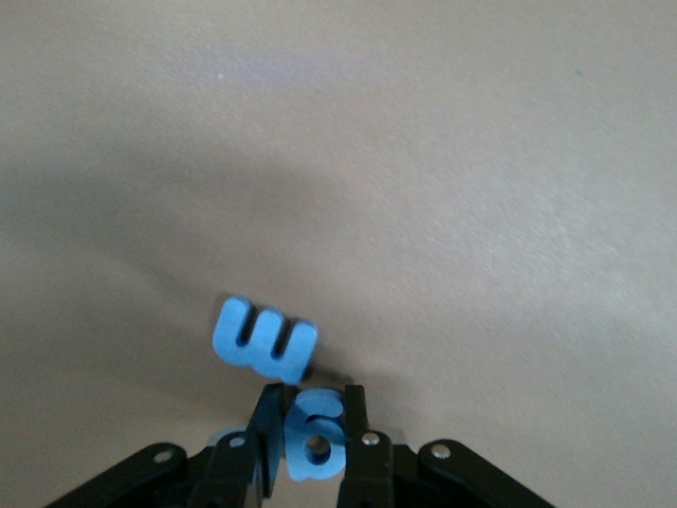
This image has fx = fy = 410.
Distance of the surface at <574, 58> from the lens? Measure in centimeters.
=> Around 14.9cm.
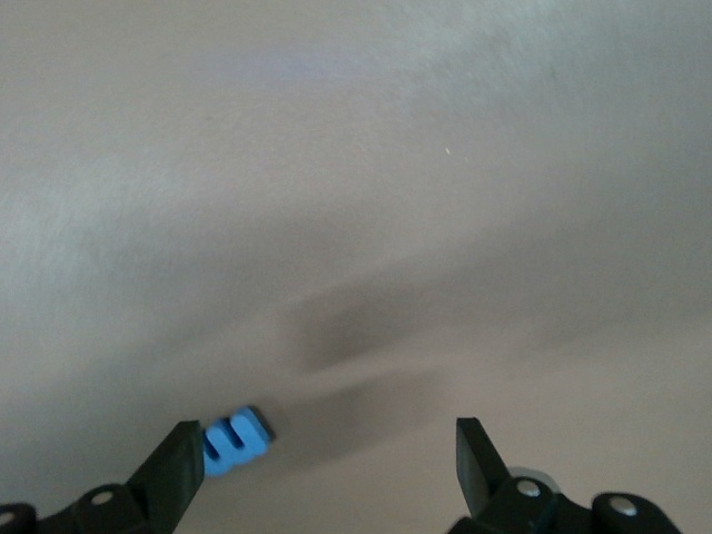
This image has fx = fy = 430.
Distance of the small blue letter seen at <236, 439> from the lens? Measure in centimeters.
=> Around 21.1cm.
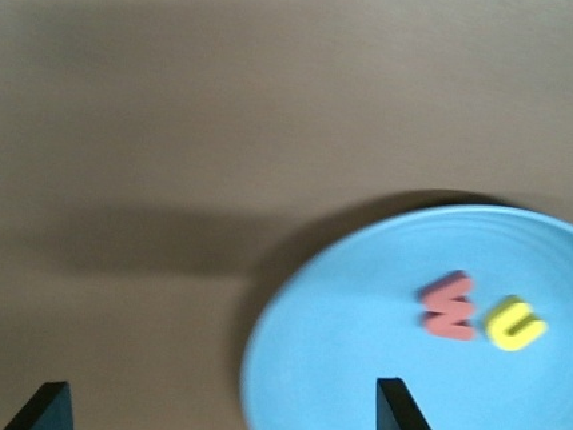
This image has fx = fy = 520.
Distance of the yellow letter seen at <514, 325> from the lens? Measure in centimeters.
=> Around 26.4cm.
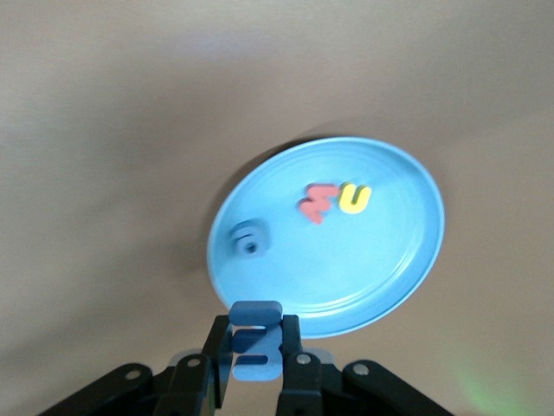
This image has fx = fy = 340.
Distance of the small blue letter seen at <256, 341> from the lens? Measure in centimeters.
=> Around 14.6cm.
